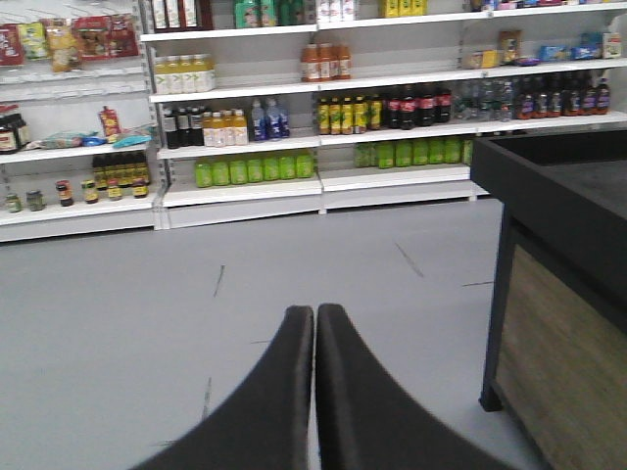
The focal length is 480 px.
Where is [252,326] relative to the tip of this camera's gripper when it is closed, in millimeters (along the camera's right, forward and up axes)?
(-219, 1645, -353)

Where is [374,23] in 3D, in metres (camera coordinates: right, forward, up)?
(0.320, 2.504, 1.024)

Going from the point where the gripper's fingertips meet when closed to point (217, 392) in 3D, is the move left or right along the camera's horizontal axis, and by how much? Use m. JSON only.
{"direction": "left", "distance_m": 0.285}

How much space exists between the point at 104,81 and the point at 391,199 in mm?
1749

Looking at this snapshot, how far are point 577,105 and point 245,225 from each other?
1980 mm

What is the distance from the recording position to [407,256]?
7.252 ft

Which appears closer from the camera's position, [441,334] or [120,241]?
[441,334]

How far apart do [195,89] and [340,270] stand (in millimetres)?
1249

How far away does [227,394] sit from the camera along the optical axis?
4.765ft

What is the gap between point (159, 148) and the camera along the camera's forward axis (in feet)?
9.353

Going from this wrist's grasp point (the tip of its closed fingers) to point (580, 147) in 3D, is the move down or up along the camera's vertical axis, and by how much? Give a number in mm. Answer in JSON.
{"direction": "up", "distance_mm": 204}

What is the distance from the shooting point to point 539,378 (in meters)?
1.044

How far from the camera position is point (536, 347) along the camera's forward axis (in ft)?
3.438

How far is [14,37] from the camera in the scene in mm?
2564

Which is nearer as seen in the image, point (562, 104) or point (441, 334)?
point (441, 334)

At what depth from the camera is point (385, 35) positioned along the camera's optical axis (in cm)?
278.9

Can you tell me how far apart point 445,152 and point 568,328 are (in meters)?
2.122

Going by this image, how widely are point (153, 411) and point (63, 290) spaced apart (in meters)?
0.976

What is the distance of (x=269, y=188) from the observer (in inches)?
108.50

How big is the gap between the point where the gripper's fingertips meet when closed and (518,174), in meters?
0.906

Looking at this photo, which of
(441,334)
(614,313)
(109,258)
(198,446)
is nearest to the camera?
(198,446)

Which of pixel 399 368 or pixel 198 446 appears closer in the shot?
pixel 198 446

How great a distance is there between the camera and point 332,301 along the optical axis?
189.5 centimetres

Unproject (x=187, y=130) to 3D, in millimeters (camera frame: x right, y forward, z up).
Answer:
(-686, 2671, 501)

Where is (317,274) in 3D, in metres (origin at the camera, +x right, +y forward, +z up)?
(0.024, 2.094, -0.231)

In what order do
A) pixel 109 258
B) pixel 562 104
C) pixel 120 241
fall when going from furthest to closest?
pixel 562 104, pixel 120 241, pixel 109 258

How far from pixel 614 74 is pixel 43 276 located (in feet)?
11.068
